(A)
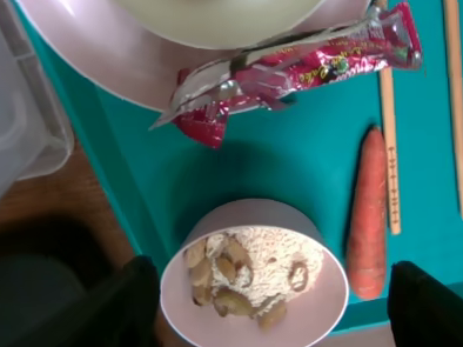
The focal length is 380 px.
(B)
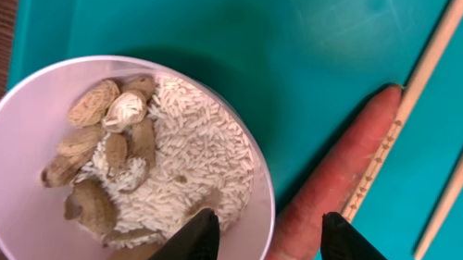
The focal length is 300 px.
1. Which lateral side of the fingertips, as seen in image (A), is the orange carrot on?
right
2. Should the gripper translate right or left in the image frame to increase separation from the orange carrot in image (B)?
left
